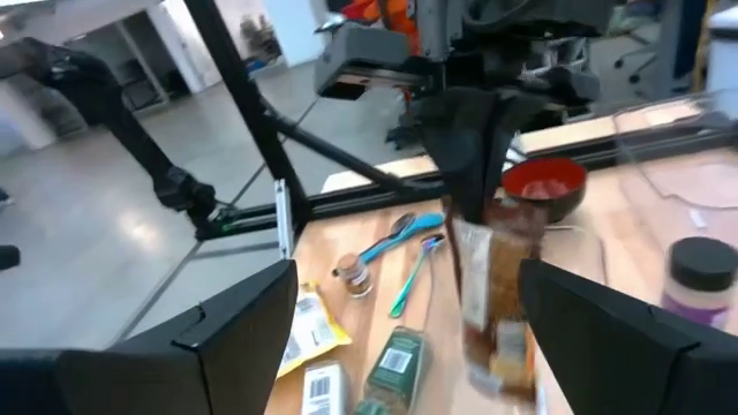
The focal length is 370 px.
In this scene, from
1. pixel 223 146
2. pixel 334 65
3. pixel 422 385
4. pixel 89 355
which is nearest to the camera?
pixel 89 355

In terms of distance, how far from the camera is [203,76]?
5.593m

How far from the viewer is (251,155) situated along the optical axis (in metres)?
3.596

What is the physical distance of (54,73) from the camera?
1.871ft

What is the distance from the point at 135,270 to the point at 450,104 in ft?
9.961

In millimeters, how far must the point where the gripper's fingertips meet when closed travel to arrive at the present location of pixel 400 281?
449

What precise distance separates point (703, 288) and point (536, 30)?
0.867 ft

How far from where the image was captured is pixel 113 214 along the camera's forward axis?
372.3cm

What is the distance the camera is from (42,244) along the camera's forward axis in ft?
12.016

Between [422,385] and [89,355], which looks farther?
[422,385]

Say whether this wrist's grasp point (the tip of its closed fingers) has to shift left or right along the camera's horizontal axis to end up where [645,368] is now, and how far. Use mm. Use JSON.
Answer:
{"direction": "right", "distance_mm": 36}

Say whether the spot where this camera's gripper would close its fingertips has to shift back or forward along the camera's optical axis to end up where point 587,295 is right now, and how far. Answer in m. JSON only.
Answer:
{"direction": "back", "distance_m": 0.031}

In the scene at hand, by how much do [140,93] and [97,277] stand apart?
3.675 m

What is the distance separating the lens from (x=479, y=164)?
0.214m

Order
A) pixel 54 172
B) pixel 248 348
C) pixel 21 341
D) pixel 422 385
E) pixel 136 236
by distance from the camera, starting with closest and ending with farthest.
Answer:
1. pixel 248 348
2. pixel 422 385
3. pixel 21 341
4. pixel 136 236
5. pixel 54 172

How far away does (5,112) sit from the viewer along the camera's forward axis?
4922mm

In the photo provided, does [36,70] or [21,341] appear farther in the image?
[21,341]

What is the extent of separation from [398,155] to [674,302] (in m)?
2.496

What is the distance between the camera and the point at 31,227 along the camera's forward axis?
4.100m

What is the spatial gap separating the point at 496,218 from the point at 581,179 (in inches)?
15.19

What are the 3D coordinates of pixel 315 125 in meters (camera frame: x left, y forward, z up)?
(0.591, 3.962, 0.901)

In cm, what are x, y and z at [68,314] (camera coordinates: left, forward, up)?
(201.2, 244.5, -69.5)

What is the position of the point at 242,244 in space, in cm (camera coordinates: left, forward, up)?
(86.8, 251.7, -23.9)

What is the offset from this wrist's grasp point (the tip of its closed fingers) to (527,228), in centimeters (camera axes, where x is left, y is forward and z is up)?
(-7.1, 8.4, 0.9)

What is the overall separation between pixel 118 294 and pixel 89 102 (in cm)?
230.4

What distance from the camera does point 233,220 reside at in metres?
0.845

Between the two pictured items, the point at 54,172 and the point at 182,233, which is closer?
the point at 182,233
